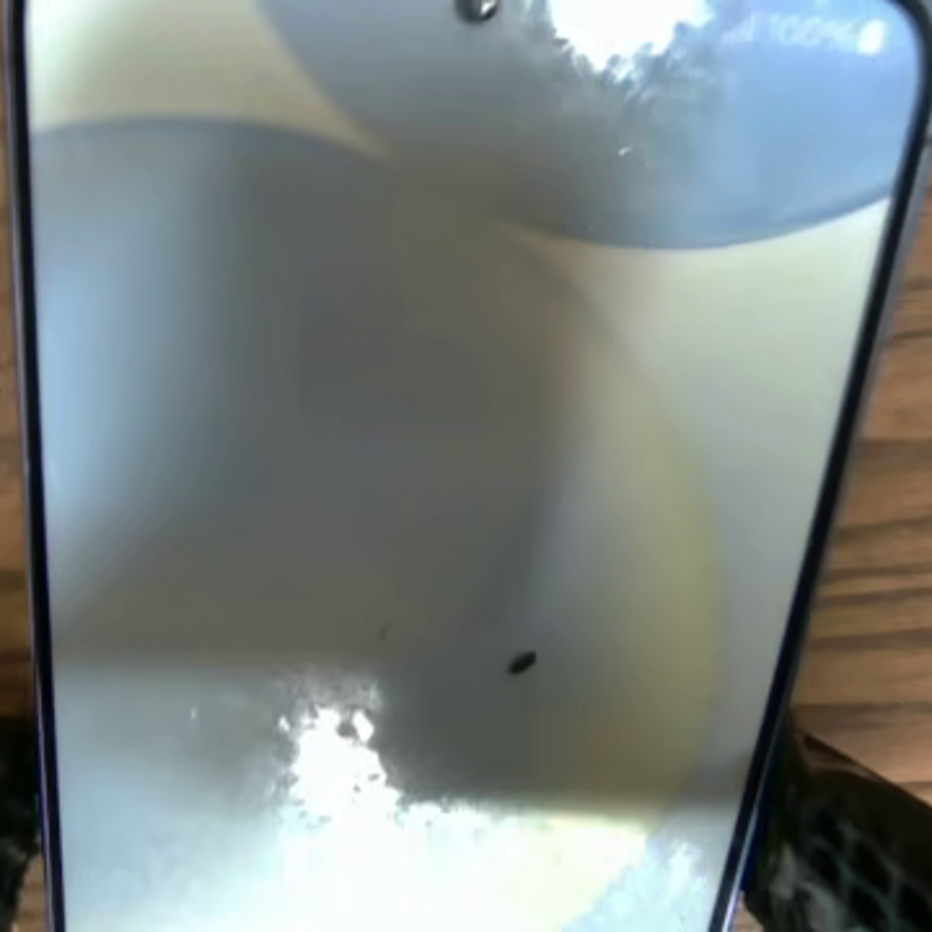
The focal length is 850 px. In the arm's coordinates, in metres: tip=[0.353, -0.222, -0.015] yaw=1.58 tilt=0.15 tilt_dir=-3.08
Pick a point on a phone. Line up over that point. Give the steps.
Phone: at (462, 249)
Where the gripper would land: (389, 766)
Error right in the image: about 0.006 m
Error up in the image: about 0.057 m
Image right, in the arm's axes = (cos(yaw), sin(yaw)) = (cos(1.58), sin(1.58)) = (-0.009, 1.000)
Image up, in the arm's axes = (-sin(yaw), cos(yaw)) = (-1.000, -0.009)
Move = error right * image right + error up * image up = 0.006 * (-0.009, 1.000) + 0.057 * (-1.000, -0.009) = (-0.057, 0.005) m
Goal = tip + move = (0.353, -0.222) + (-0.057, 0.005) = (0.296, -0.217) m
Distance to move = sqrt((-0.057)^2 + 0.005^2) = 0.057 m
Lined up before the move (within 0.02 m)? 0.057 >= 0.02, so no
